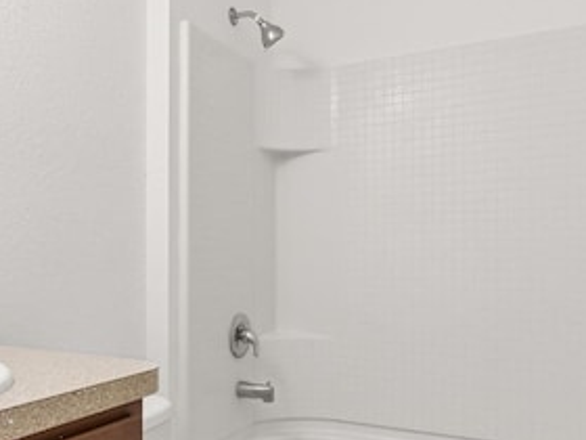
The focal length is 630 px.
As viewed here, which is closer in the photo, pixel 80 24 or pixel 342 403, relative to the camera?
pixel 80 24

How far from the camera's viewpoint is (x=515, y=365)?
2.23m

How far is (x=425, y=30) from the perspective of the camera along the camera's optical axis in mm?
2452

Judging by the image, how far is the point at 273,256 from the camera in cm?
255

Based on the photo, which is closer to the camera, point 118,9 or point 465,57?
point 118,9

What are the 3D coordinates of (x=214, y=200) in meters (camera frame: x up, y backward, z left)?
(0.06, -2.06, 0.26)

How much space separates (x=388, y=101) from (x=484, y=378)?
3.39ft

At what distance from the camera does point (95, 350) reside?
1.57 metres

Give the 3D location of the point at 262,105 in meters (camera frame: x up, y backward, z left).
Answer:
(0.43, -2.47, 0.13)

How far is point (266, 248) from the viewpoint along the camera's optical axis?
2492 mm

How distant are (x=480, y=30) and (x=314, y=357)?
129 cm

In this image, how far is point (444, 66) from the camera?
2.40 meters

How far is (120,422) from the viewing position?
0.85 m

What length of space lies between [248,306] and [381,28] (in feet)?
3.76

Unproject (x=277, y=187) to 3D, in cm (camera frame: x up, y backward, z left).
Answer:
(12, -258, 8)

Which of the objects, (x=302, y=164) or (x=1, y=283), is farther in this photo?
(x=302, y=164)

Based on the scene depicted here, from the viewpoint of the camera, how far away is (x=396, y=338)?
7.79ft

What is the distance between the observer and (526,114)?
231 centimetres

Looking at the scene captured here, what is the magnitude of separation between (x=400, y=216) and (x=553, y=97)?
602 millimetres

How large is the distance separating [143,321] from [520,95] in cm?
146

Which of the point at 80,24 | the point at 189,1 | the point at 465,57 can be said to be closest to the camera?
the point at 80,24

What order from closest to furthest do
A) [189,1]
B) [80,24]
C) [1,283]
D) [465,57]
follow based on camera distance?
[1,283]
[80,24]
[189,1]
[465,57]

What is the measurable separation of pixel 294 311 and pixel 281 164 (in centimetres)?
58
